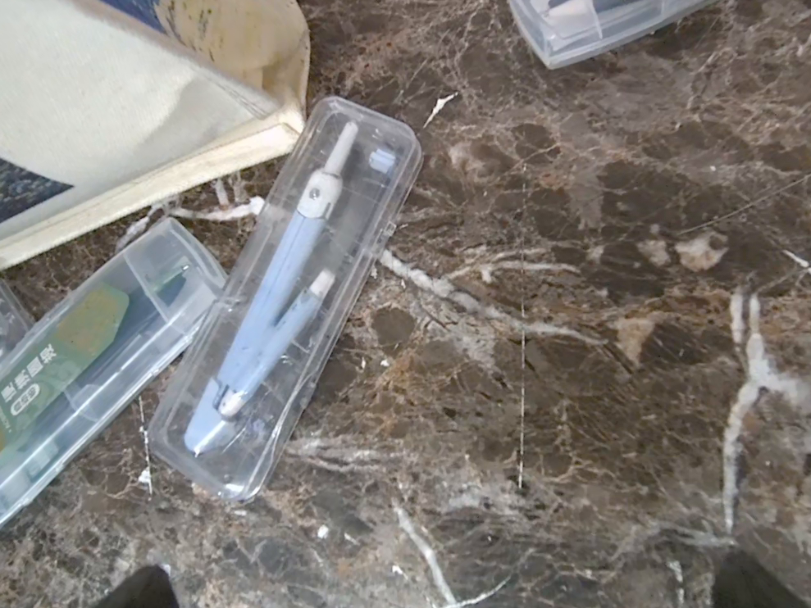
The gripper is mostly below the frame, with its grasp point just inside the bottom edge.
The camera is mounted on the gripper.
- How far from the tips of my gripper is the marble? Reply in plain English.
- My estimate: 6 inches.
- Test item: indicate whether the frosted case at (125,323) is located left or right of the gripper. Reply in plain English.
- Left, judging by the image.
